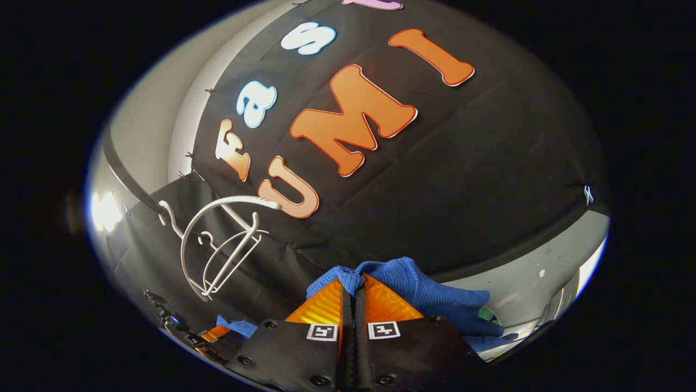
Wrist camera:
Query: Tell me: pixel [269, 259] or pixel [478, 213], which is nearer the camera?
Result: Should be pixel [478, 213].
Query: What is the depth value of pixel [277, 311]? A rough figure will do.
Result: Approximately 82 cm.
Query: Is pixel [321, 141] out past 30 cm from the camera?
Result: yes
